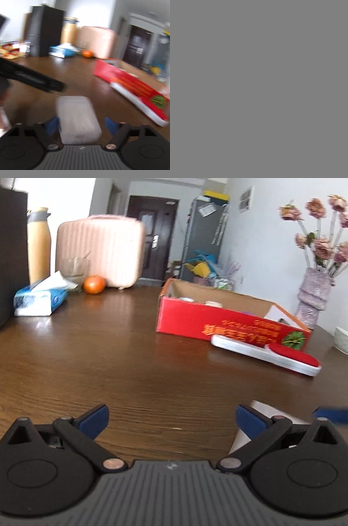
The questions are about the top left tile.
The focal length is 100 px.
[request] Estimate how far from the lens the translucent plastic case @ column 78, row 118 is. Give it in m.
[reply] I'd estimate 0.126 m.
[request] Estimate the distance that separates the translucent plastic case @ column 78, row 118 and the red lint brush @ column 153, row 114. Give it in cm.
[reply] They're about 23.0 cm apart.
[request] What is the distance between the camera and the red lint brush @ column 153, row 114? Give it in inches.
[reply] Somewhere near 8.9 in.
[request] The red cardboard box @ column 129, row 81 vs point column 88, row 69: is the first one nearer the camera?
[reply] yes
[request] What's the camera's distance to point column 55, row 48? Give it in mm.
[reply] Approximately 555 mm.
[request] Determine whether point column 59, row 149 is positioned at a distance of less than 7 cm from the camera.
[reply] yes
